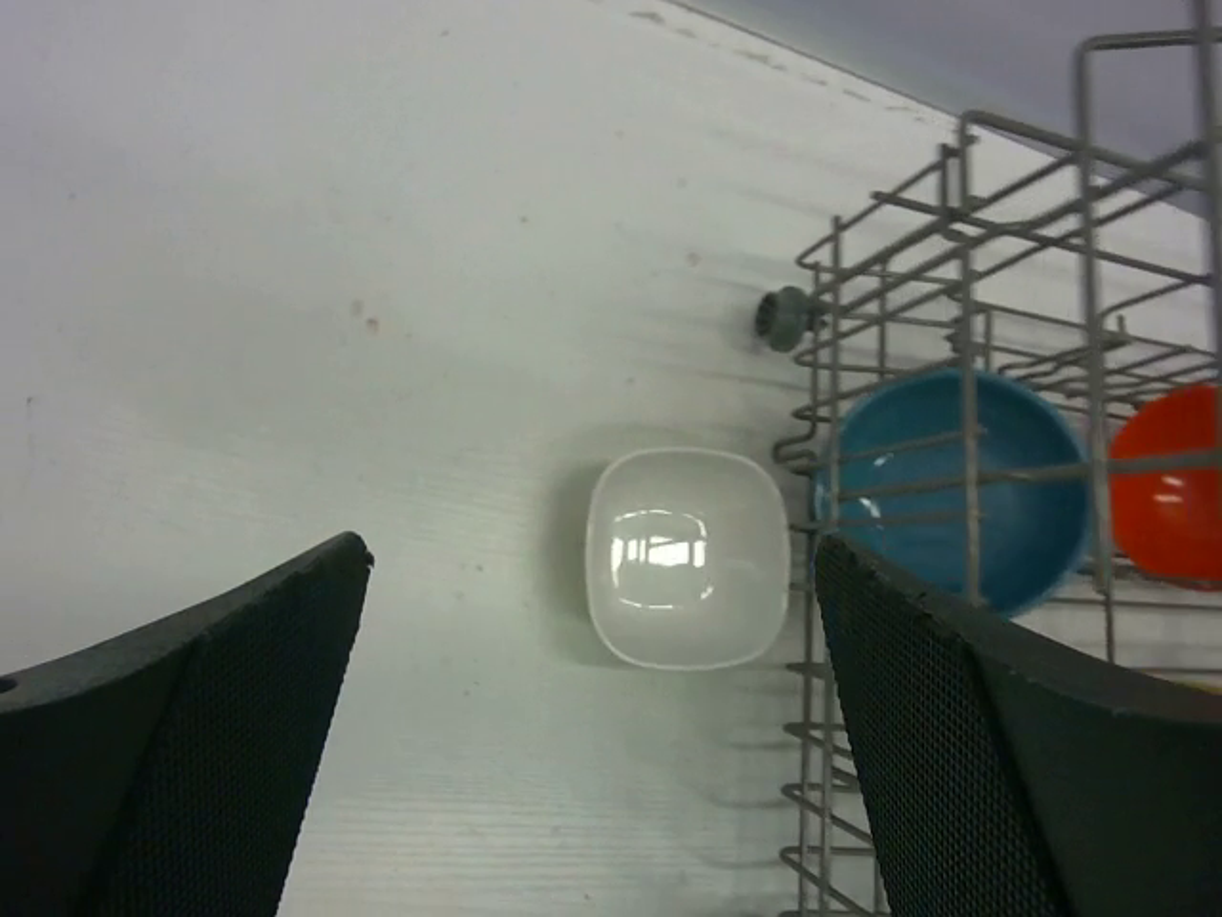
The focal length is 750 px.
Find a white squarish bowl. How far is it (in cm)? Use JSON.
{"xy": [684, 530], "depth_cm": 39.3}
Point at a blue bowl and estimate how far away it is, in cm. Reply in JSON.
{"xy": [1037, 524], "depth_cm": 33.1}
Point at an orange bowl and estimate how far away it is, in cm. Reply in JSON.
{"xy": [1165, 511], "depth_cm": 43.6}
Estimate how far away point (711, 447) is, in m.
0.411
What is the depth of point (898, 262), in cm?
47.2
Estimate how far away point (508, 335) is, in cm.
38.3
